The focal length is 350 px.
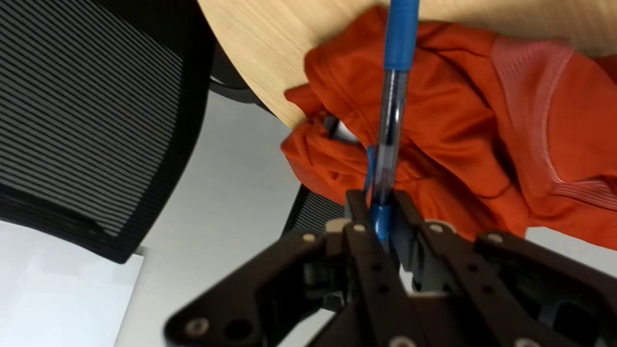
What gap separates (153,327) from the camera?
1.09 m

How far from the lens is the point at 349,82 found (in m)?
0.32

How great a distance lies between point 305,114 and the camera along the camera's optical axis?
0.43 m

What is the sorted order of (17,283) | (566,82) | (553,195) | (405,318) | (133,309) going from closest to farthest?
(405,318) → (566,82) → (553,195) → (17,283) → (133,309)

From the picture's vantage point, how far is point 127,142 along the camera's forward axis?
492 millimetres

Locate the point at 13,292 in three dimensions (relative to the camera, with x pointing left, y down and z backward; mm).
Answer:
(747, 295, -887)

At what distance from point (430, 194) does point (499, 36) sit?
176 millimetres

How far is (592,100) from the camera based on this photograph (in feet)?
0.83

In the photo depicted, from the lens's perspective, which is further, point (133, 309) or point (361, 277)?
point (133, 309)

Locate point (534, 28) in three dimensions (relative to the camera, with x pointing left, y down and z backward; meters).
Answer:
(-0.187, -0.123, -0.297)

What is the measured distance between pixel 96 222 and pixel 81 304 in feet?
2.16

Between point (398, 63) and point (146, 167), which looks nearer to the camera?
point (398, 63)

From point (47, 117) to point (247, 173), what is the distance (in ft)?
2.82

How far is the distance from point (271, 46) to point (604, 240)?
39.2 cm

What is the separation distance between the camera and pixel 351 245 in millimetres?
116

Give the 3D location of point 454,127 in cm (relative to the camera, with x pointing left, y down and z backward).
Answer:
(-13.8, -4.5, -33.9)

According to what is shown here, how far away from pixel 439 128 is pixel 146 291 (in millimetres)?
1049

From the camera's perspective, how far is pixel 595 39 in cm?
29.6

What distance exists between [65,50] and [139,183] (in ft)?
0.63

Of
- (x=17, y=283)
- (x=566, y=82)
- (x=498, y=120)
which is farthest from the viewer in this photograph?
(x=17, y=283)

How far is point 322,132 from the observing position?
390 millimetres

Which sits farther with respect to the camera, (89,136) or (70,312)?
(70,312)

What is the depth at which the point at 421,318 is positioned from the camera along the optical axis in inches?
3.42
